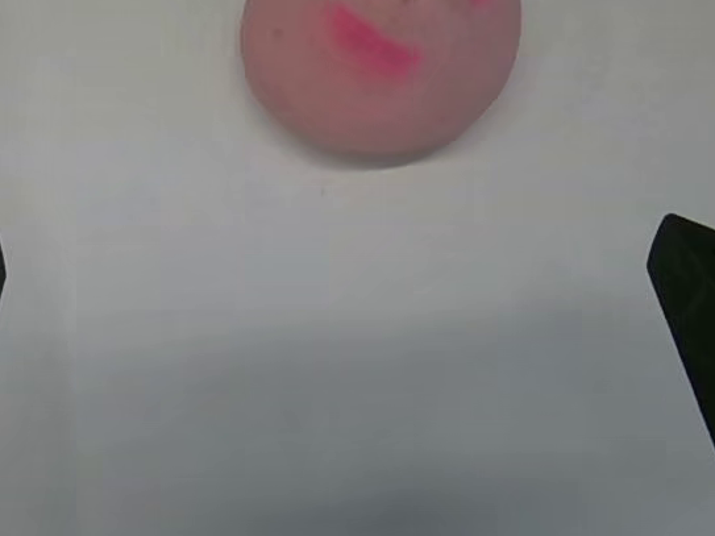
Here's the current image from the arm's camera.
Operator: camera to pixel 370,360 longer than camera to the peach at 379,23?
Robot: yes
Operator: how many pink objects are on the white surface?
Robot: Just one
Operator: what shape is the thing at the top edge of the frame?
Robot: The part in view is rounded, with a smooth curved lower edge.
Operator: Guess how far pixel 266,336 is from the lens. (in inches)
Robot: 9.1in
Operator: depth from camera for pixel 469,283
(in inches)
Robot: 9.3in
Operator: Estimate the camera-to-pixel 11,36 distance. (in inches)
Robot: 8.9in
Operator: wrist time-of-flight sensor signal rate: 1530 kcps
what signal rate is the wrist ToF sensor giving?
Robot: The wrist ToF sensor's signal rate is 1530 kcps.
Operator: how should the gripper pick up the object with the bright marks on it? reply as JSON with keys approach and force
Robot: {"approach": "move toward the top of the view until the whole object is between the fingers, then close on its opposite sides", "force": "start gentle, as it may be soft, and tighten only if it slips"}
